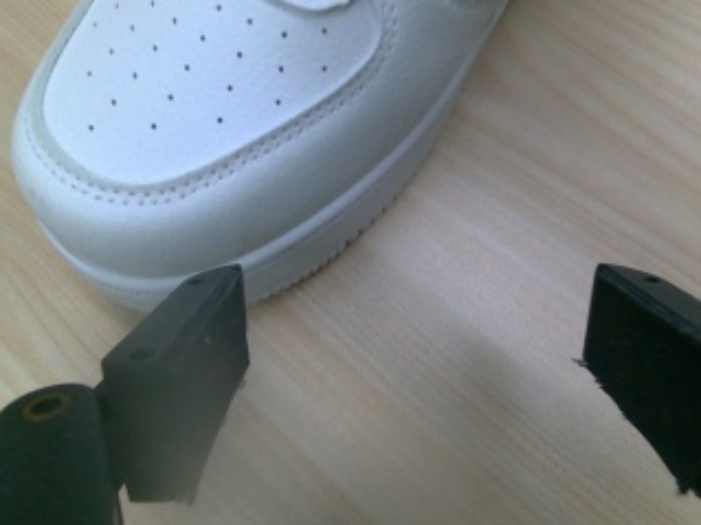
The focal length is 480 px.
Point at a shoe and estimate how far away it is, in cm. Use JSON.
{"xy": [229, 119], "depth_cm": 10.6}
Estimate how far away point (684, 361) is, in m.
0.071
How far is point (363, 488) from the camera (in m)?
0.139
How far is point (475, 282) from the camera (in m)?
0.153
